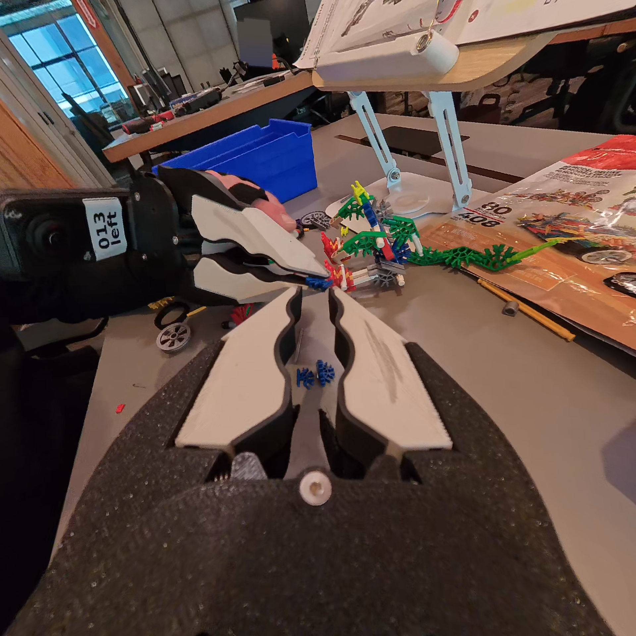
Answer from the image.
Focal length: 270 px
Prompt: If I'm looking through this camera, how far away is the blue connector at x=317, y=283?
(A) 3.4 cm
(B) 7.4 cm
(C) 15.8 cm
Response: C

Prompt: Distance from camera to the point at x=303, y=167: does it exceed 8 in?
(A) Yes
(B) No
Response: A

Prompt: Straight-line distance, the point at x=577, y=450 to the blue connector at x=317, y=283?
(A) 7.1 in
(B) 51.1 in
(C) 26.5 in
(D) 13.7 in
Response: A

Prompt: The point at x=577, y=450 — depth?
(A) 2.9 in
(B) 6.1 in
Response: B

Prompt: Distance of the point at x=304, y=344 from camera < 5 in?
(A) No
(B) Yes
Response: A

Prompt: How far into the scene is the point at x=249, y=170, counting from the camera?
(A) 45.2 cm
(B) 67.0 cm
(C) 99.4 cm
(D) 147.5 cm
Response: A

